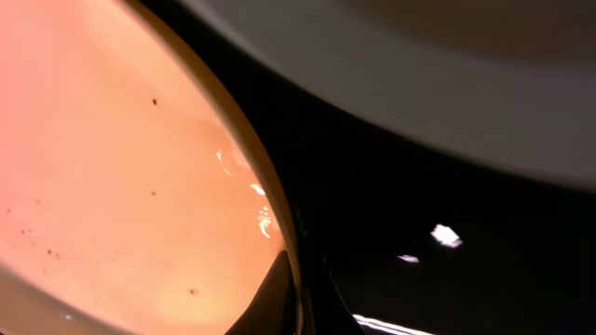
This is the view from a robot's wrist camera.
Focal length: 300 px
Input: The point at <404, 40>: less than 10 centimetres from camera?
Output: Yep.
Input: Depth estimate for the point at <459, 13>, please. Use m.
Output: 0.057 metres.
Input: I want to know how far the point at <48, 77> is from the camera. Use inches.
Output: 4.1 inches.
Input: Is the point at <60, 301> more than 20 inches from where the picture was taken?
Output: Nope.
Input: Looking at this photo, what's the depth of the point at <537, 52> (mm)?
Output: 55 millimetres.
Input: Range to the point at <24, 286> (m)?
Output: 0.165 metres.
